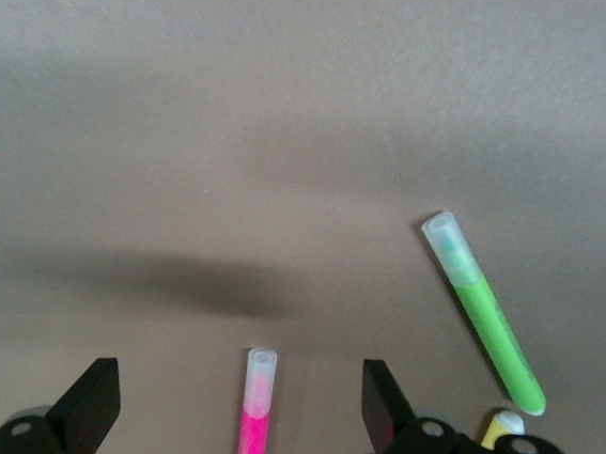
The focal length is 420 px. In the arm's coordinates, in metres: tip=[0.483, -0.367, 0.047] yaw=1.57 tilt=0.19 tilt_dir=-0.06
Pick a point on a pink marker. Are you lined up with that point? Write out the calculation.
Pink marker: pixel (260, 358)
Spot straight below the gripper: (248, 317)
Error right in the image ≈ 0.005 m
Error up in the image ≈ -0.024 m
Image right, in the arm's axes = (cos(yaw), sin(yaw)) = (cos(1.57), sin(1.57)) = (0.001, 1.000)
Image up, in the arm's axes = (-sin(yaw), cos(yaw)) = (-1.000, 0.001)
Move = error right · image right + error up · image up = 0.005 · (0.001, 1.000) + (-0.024) · (-1.000, 0.001) = (0.024, 0.005) m
New position = tip + move = (0.483, -0.367) + (0.024, 0.005) = (0.507, -0.362) m
Length of the move = √(0.024² + 0.005²) = 0.025 m
Lined up (within 0.02 m)? 0.025 ≥ 0.02, so no
